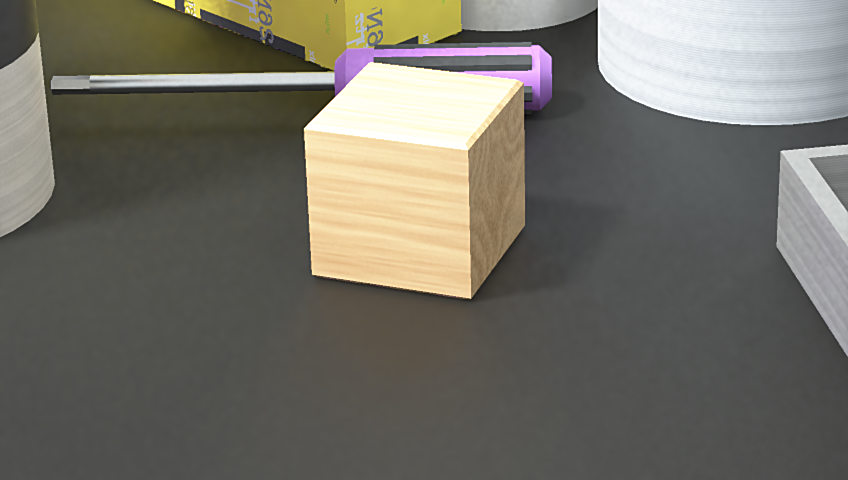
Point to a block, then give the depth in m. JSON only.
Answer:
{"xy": [416, 179], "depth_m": 0.520}

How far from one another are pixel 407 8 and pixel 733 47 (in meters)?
0.096

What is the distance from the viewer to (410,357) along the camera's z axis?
0.508 meters

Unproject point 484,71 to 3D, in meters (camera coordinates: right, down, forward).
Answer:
(0.015, -0.042, 0.608)

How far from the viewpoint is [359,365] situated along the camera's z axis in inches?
19.90

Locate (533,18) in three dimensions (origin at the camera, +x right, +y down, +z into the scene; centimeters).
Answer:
(3.0, -6.1, 66.8)

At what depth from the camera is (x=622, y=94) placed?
628 millimetres

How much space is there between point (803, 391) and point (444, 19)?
0.206m

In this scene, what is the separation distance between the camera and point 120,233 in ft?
1.849

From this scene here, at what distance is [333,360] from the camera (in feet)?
1.665

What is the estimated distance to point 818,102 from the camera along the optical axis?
0.606 m

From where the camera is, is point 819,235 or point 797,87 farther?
point 797,87

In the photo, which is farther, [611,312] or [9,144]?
[9,144]

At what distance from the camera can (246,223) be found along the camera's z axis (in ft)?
1.858

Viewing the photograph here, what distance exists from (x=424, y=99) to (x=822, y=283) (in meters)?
0.095

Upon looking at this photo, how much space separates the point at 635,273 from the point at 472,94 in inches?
2.12

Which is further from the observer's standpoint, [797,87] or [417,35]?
[417,35]

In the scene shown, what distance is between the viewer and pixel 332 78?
615mm
